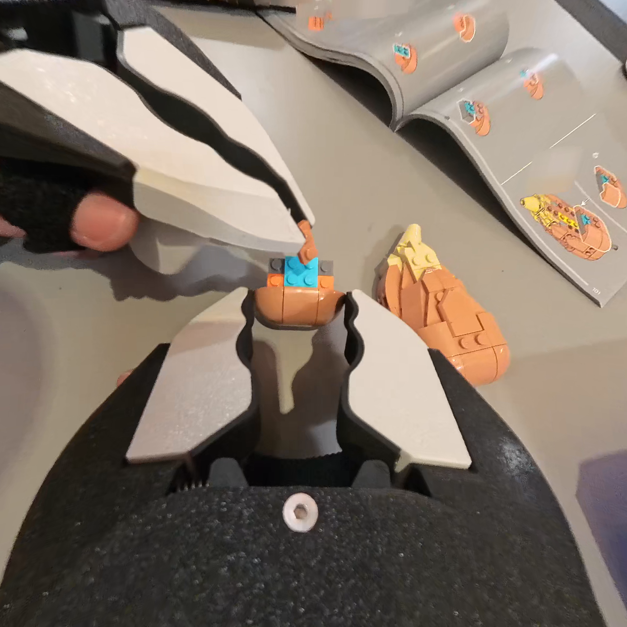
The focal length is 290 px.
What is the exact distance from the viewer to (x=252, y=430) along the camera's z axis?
74mm

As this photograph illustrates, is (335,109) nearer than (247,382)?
No

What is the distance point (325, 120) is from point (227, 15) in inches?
5.97

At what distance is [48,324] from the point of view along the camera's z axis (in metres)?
0.152

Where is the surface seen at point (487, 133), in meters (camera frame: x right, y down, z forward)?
(0.114, -0.120, 0.195)

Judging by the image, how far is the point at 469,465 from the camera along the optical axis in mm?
64

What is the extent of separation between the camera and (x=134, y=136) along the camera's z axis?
78 mm

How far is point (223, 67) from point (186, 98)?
0.186m

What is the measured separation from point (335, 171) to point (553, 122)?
159 millimetres

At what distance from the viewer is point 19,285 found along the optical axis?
6.21 inches

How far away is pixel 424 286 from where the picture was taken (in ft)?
0.485

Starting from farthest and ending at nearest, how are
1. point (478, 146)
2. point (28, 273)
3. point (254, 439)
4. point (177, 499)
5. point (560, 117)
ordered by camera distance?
point (560, 117) > point (478, 146) > point (28, 273) > point (254, 439) > point (177, 499)

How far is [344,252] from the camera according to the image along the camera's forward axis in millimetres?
184

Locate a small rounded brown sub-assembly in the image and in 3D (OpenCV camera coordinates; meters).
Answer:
(298,310), at (-0.008, -0.001, 0.135)

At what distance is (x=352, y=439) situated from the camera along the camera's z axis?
0.243 feet

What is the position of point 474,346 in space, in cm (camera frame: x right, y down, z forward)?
(7.2, 1.5, 13.5)

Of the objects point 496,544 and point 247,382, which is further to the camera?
point 247,382

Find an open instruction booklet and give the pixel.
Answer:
[516, 115]

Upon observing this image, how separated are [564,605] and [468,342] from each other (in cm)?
9.8
